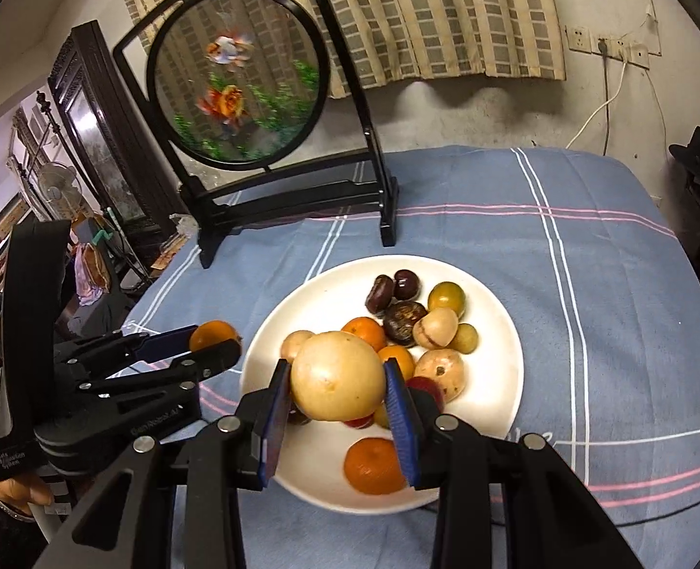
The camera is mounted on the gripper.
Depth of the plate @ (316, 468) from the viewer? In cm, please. 21.2
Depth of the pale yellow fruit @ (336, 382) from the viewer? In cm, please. 10.2
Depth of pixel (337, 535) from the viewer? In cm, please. 17.5
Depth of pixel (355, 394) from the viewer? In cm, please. 10.3
